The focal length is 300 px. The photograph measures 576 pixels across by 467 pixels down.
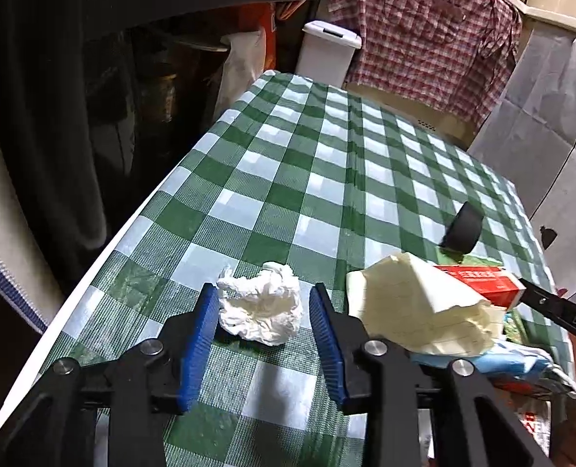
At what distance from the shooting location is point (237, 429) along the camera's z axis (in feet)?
0.385

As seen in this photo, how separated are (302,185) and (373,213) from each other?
0.215 feet

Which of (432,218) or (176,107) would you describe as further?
(176,107)

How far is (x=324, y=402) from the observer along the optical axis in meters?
0.138

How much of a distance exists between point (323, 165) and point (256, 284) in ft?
0.550

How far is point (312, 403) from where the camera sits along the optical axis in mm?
136

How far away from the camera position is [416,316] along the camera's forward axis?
0.138 m

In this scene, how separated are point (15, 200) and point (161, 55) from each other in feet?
1.360

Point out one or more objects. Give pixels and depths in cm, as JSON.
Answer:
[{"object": "checked tablecloth", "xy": [314, 171], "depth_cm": 26.6}, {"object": "crumpled tissue", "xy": [260, 310], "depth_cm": 14.7}]

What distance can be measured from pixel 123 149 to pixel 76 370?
381mm

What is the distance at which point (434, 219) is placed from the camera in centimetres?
27.6

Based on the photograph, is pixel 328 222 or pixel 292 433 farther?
pixel 328 222

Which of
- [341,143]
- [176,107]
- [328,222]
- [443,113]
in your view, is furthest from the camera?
[443,113]

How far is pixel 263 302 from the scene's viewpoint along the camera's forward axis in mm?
145

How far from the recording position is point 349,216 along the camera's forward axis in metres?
0.239

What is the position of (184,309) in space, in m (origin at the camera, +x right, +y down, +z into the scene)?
(-0.054, 0.041, 0.150)

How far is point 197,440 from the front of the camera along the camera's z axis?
10.8 centimetres

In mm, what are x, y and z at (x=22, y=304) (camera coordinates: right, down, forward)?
(-124, 37, 97)
